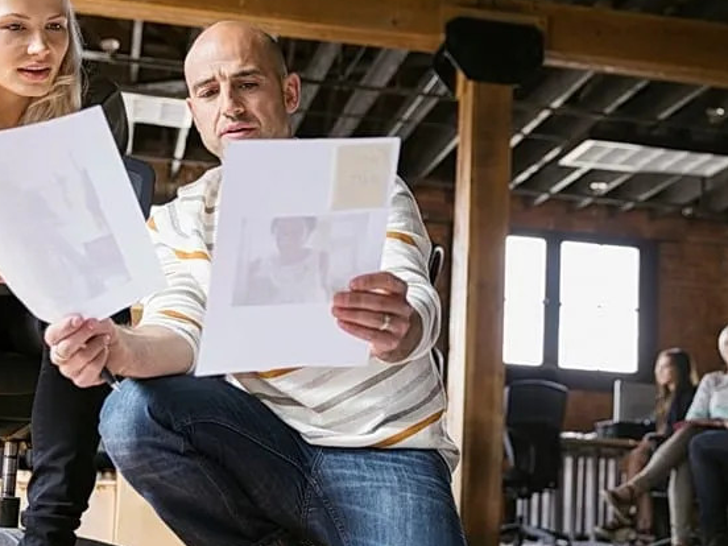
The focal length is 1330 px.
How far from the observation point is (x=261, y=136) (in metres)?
1.87

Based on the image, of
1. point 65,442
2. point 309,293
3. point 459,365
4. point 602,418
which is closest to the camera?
point 309,293

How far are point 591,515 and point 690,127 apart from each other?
3.61 metres

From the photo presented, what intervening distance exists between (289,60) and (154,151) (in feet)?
7.51

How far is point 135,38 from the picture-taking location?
308 inches

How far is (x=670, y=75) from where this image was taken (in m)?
7.07

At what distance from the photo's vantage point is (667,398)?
315 inches

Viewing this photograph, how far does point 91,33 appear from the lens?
8.32m

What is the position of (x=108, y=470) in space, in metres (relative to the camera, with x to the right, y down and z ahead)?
(-0.63, 0.49, 3.29)

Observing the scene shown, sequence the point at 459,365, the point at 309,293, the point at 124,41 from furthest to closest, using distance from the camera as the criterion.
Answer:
the point at 124,41, the point at 459,365, the point at 309,293

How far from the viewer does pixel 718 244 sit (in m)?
12.1

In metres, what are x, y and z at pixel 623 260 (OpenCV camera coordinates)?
(2.35, -0.11, 12.03)

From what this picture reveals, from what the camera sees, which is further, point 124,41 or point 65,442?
point 124,41

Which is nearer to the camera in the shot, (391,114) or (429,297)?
(429,297)

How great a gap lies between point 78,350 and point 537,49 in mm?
5452

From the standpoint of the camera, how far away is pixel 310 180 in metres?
1.38

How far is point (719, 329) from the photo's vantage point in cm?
1195

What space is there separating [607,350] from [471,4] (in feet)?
18.3

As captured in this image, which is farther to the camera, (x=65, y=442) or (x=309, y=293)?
(x=65, y=442)

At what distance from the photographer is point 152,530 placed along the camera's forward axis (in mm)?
3383

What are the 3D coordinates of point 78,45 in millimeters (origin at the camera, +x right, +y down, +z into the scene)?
(-436, -348, 2046)

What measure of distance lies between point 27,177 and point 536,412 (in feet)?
23.5

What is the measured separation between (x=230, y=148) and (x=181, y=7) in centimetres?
535
